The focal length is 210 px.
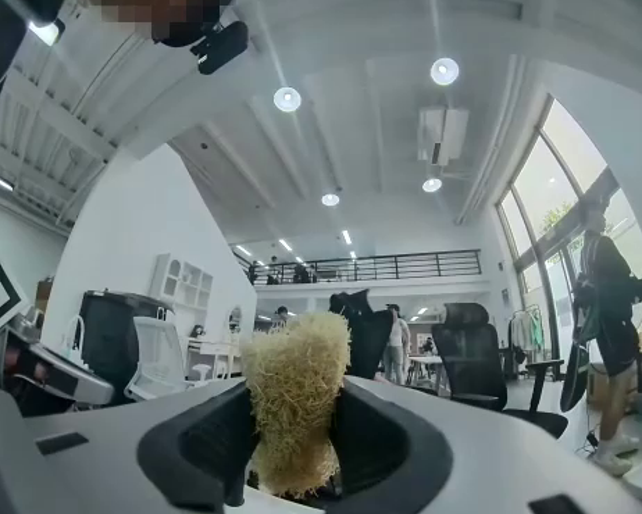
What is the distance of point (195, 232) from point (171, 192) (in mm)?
814

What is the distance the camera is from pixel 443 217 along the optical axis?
21.662 ft

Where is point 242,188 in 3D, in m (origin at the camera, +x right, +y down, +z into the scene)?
(-2.664, -2.413, 6.802)

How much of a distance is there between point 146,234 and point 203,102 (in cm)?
212.0

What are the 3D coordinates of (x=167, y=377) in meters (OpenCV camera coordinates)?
(-0.868, 0.683, 0.901)

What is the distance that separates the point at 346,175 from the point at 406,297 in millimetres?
4029

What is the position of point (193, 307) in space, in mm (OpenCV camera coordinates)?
(-1997, 786, 2891)

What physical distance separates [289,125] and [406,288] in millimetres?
5370

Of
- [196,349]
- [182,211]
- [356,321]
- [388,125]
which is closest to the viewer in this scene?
[356,321]

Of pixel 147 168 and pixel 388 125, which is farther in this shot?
pixel 388 125

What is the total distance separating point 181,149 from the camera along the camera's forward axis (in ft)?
16.410

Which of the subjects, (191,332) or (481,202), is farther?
(481,202)

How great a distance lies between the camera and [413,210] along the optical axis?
6786 millimetres

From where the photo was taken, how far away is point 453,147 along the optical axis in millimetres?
4431

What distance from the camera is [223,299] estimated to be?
12.556 feet

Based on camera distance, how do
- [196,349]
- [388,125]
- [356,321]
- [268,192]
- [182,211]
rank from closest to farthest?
[356,321]
[196,349]
[182,211]
[388,125]
[268,192]

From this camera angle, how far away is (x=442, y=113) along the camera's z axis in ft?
12.285

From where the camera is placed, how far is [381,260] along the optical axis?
6.523 m

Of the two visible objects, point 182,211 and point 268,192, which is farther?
point 268,192

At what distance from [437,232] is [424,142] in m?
3.027

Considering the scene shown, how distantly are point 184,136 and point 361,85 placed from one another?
186.08 inches

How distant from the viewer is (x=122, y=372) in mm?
922

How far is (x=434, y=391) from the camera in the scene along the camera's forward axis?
3.047ft
